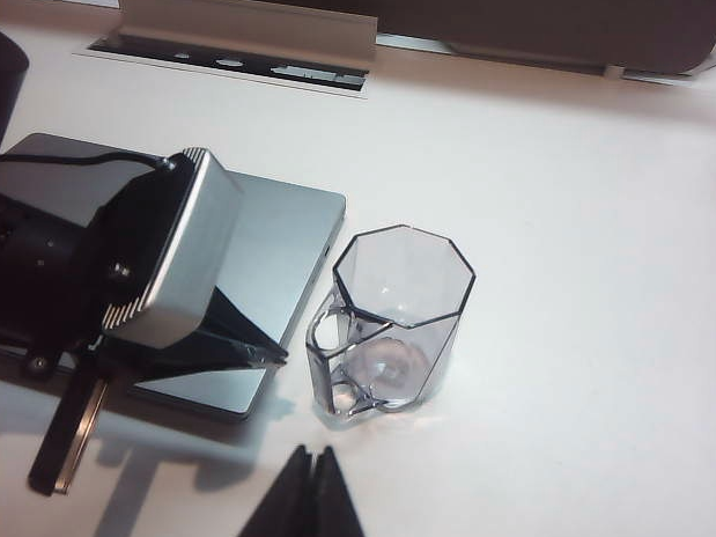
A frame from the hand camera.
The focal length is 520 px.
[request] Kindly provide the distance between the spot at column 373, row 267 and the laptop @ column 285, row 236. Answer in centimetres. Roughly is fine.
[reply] 12
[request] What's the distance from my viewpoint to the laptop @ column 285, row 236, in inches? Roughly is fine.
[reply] 17
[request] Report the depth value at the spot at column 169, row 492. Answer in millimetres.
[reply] 308
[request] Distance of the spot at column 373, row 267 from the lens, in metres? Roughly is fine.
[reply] 0.34
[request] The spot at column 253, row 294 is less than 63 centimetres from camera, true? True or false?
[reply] true
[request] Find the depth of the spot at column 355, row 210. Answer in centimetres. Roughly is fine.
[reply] 49
